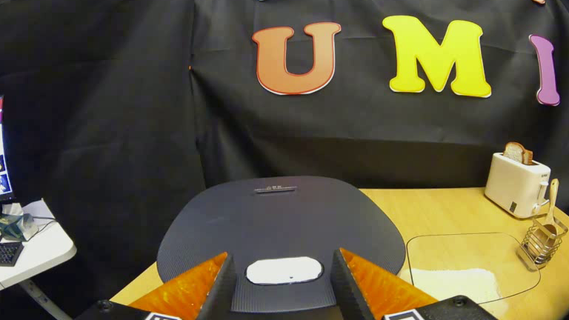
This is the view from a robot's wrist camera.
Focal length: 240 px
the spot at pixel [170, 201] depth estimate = 33.8 in.
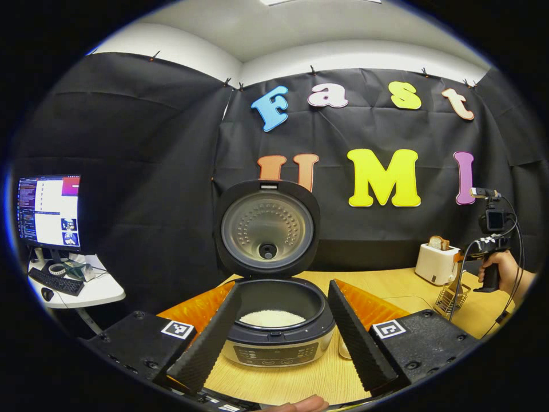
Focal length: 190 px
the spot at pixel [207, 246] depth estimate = 39.0 in.
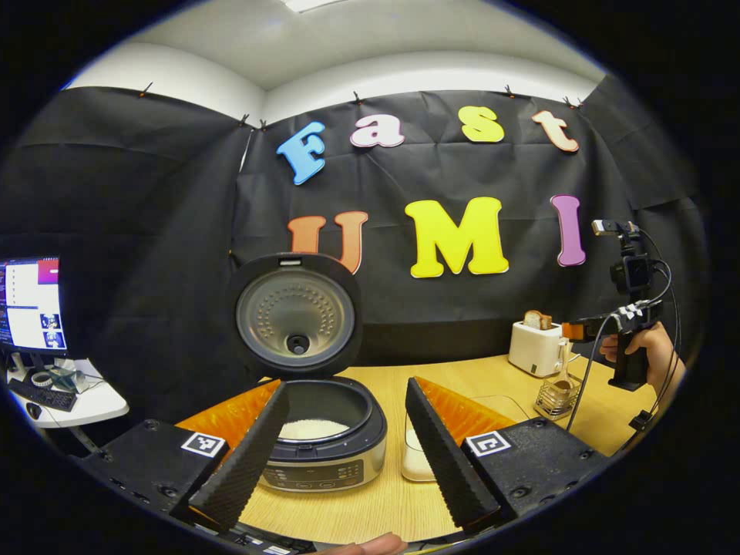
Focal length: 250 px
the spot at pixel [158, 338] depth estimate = 24.3 in.
